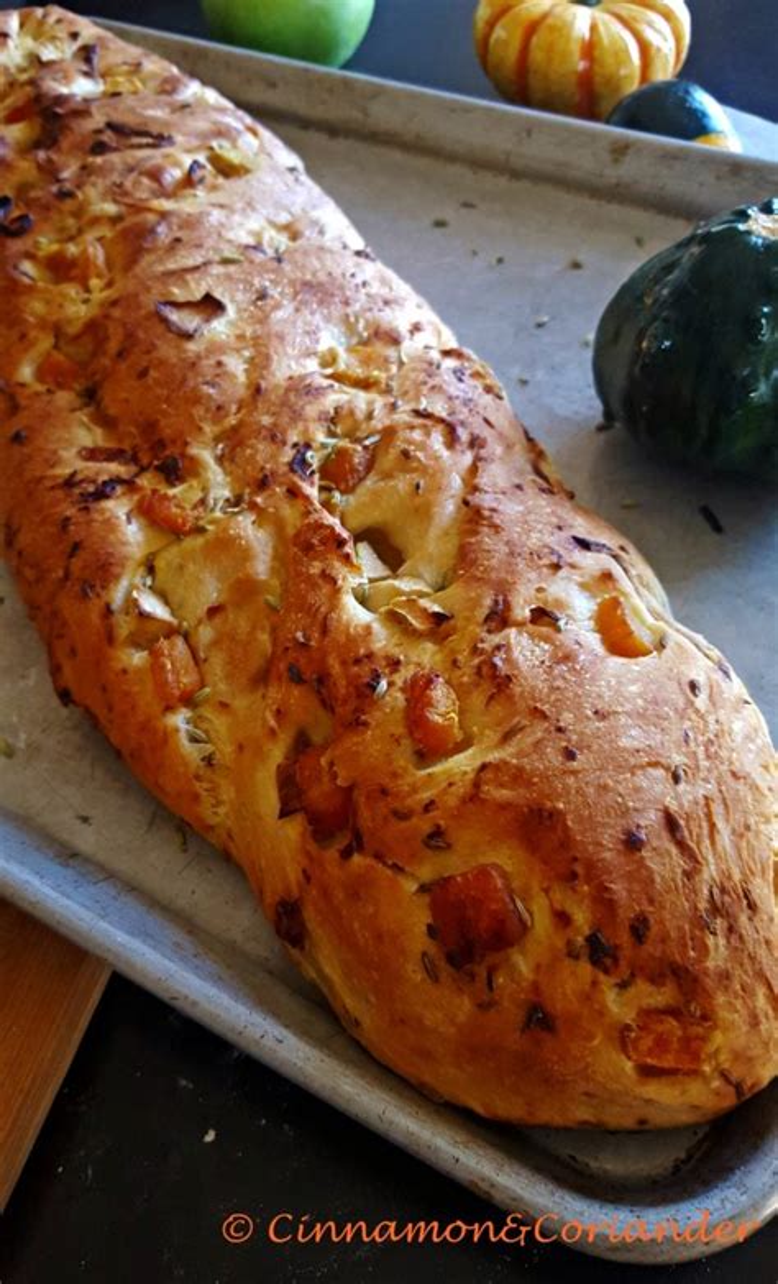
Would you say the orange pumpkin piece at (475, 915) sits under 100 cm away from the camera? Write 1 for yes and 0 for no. 1
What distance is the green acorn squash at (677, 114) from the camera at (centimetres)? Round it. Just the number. 69
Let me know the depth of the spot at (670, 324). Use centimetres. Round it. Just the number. 57
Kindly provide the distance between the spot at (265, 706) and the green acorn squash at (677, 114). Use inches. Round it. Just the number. 13
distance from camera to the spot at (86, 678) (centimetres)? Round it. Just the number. 52
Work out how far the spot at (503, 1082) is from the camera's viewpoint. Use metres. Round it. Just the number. 0.44
